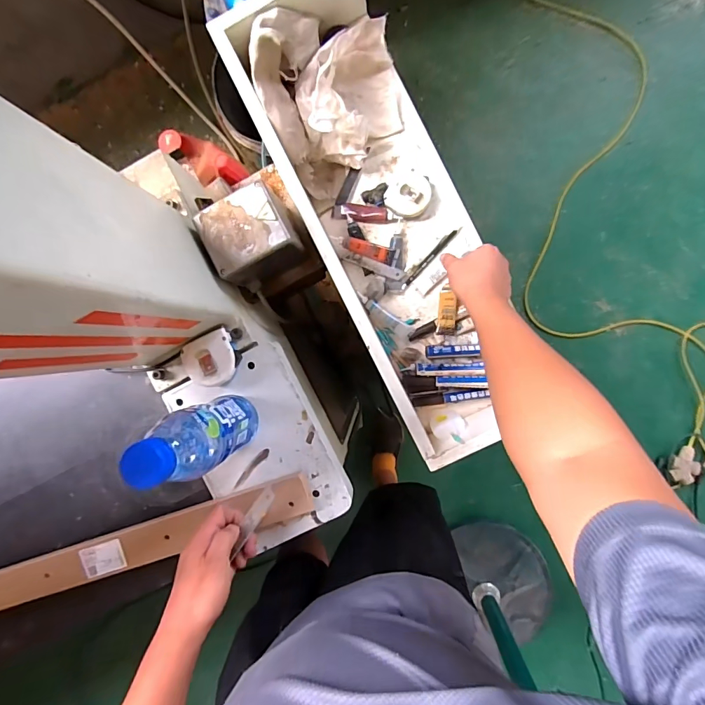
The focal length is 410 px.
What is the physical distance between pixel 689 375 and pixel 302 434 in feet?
4.248

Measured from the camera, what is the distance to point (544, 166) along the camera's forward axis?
4.103ft

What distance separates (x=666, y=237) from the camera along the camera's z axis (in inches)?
50.54

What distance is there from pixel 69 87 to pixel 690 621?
5.640 feet

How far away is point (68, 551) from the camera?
55.9 cm

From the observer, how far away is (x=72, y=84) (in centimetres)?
122.6

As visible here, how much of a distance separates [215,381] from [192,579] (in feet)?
0.723

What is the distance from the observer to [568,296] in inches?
51.64

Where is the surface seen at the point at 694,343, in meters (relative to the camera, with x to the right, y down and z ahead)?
(1.049, -0.026, 1.251)

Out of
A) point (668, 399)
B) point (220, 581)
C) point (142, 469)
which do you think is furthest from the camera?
point (668, 399)

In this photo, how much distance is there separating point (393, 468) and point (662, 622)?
1.051 m

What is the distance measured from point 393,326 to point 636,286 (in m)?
1.058

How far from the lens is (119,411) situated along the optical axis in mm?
573

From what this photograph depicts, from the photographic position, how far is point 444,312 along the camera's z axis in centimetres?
62.4

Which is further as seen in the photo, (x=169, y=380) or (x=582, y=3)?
(x=582, y=3)

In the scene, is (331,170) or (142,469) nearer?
(142,469)

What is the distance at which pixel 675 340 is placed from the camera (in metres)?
1.250

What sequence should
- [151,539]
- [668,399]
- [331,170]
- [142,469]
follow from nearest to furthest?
[142,469] < [151,539] < [331,170] < [668,399]

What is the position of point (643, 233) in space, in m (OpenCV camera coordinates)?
(0.920, -0.377, 1.290)

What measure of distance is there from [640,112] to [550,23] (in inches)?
15.97

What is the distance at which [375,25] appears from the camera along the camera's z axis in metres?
0.598

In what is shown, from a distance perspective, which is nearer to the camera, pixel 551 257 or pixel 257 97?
pixel 257 97

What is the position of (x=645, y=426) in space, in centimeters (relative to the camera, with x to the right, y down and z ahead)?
(86.2, 21.8, 120.3)
